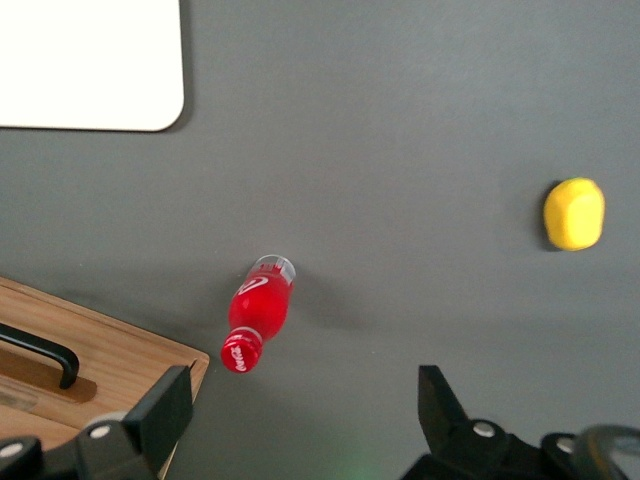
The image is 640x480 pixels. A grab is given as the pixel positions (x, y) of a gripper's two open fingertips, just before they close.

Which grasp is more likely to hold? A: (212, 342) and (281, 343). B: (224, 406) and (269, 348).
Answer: A

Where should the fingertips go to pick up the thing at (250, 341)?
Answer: [[216, 327], [276, 347]]

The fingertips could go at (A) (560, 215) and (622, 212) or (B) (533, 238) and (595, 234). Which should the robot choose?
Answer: B

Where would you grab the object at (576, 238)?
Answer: [[529, 200], [605, 183]]

